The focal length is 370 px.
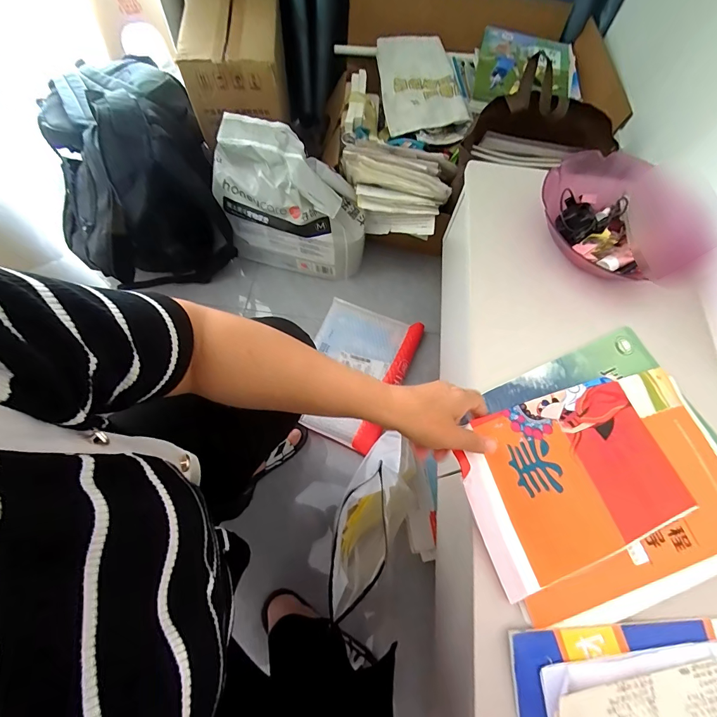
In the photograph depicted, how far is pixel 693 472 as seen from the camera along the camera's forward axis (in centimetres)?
42.8

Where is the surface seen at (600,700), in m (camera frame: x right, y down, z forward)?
(0.216, 0.306, 0.326)

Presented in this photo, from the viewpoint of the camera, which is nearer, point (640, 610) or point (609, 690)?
point (609, 690)

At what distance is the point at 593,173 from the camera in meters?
0.57

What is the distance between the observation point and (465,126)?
2.791 feet

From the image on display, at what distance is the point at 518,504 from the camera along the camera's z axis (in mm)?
385

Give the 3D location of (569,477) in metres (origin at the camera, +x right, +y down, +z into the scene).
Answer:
(0.231, 0.131, 0.400)

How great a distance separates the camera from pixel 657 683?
1.120ft

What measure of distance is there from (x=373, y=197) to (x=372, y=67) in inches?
17.47

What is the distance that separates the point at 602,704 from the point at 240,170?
1.04 meters

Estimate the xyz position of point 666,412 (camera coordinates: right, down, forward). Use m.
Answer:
(0.382, 0.067, 0.454)

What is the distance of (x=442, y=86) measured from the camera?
0.92 metres

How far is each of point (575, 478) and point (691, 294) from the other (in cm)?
36.0

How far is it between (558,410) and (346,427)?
469 millimetres

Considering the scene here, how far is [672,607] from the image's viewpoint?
0.38m

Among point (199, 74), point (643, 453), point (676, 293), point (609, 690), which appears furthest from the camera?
point (199, 74)

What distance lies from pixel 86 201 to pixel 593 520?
3.664 feet

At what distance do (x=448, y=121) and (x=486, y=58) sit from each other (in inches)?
7.24

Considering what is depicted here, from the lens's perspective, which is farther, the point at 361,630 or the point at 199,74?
the point at 199,74

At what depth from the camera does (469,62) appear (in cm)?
103.2

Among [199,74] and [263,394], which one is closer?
[263,394]

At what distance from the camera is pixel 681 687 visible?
1.125 feet

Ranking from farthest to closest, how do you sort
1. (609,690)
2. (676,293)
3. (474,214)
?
(474,214)
(676,293)
(609,690)
